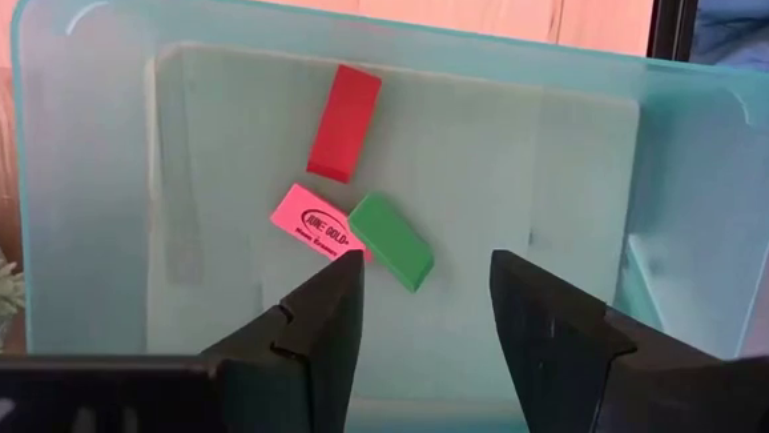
The green eraser at x=382, y=228 — real length?
0.05 meters
open gripper how much for the green eraser at x=382, y=228?
0.02 meters
Could you tell me the width of the red block?
0.02 meters
